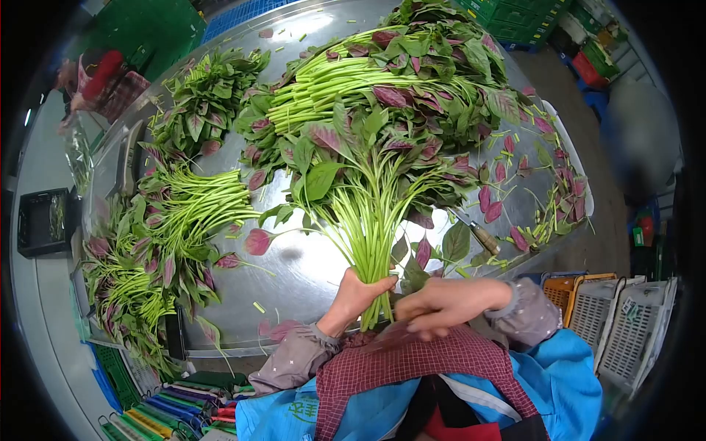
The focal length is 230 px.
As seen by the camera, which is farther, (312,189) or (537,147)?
(537,147)

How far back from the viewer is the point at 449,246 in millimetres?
439

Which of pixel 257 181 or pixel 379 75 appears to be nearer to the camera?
pixel 379 75

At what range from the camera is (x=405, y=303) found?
0.799ft

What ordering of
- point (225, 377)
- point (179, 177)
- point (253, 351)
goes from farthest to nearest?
point (225, 377) > point (179, 177) > point (253, 351)

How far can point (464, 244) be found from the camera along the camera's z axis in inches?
16.79

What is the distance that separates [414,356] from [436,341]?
0.04 m

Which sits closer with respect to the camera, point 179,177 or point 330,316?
point 330,316

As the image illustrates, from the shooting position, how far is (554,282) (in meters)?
0.77

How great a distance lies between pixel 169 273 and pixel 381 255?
444 millimetres

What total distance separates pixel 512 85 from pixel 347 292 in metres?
0.76

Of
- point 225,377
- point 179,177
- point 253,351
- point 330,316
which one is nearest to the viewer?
point 330,316

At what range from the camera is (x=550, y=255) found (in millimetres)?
366

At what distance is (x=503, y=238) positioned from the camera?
1.399 ft

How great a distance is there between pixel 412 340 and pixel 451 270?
0.24 metres

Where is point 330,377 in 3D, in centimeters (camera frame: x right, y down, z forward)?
(-1.9, 18.5, 22.8)

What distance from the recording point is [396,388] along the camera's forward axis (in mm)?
186

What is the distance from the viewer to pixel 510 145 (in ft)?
1.46

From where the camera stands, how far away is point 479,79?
28.2 cm

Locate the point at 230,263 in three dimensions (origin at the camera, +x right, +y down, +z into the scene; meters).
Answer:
(-0.269, 0.087, 0.472)

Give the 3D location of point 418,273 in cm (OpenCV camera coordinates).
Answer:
(14.8, 9.7, 43.8)

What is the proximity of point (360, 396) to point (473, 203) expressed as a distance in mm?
442

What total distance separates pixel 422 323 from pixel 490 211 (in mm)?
346
